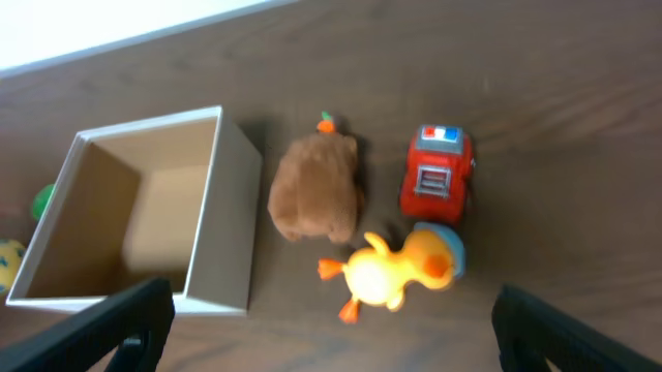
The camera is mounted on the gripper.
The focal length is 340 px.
**If someone named the wrong side of the brown furry toy at (316, 195) for the red toy car from the camera's view, which side would a correction say: left or right?**
right

**If the camera image were accidentally flipped horizontally once, which side of the gripper would the red toy car be on, left or right?**
left

